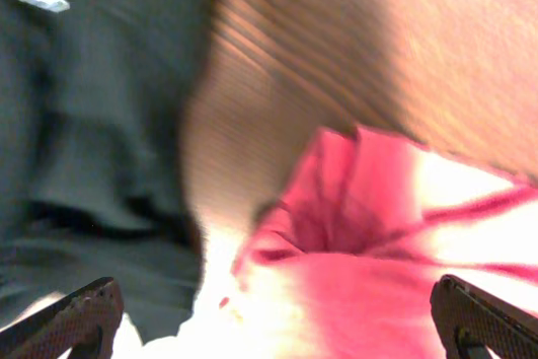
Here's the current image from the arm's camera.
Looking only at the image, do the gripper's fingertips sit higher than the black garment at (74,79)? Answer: no
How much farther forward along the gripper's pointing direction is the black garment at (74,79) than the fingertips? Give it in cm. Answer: 11.3 cm
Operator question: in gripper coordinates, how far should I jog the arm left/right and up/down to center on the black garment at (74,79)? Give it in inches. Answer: 4.4 in to the left, then 1.6 in up
